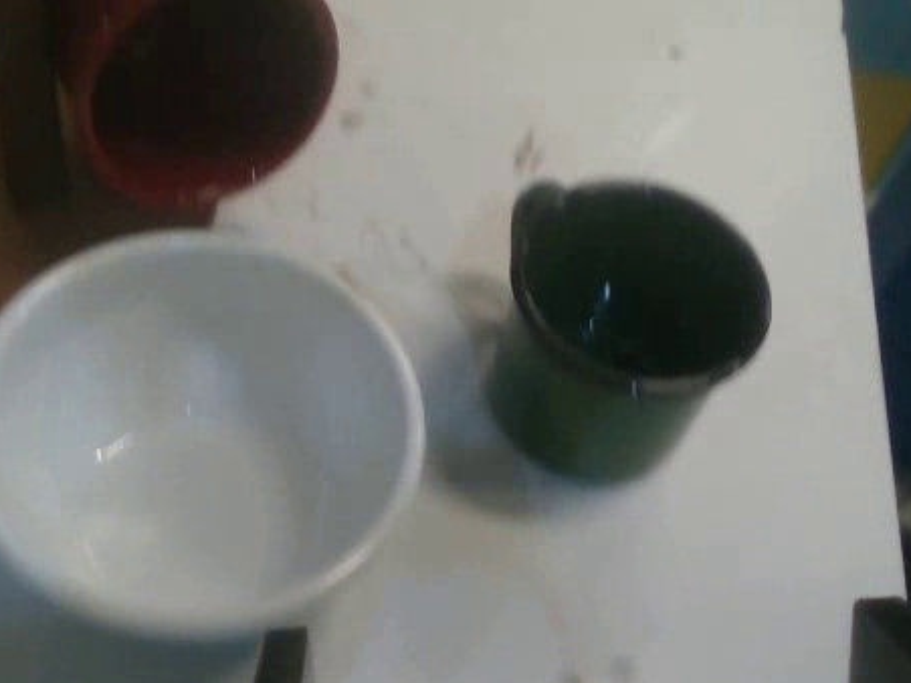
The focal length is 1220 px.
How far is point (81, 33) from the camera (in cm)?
40.4
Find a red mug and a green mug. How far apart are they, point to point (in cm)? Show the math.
Red mug: pixel (196, 65), depth: about 47.5 cm
Green mug: pixel (641, 296), depth: about 46.1 cm
Difference in the image plane: about 19.2 cm
Depth difference = 47.5 - 46.1 = 1.4 cm
Distance = sqrt(difference in the image plane^2 + depth difference^2) = sqrt(19.2^2 + 1.4^2) = 19.3 cm
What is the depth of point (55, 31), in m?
0.421
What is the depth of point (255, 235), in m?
0.510
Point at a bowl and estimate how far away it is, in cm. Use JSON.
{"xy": [192, 419], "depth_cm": 44.7}
